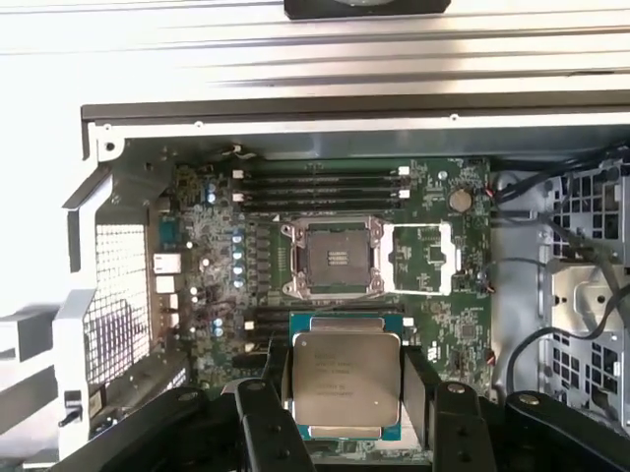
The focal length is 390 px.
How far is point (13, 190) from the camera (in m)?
0.386
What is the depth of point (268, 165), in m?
0.357
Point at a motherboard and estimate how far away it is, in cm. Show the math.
Position in the image: (281, 238)
Endpoints: (185, 273), (483, 272)
Span in the image = √((483 - 185)² + (273 - 272)²) = 298 px
Physical span ≈ 27.6 cm
Depth = focal length · physical span / span in the image = 390 · 27.6 / 298 = 36.1 cm
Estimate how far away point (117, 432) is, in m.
0.087
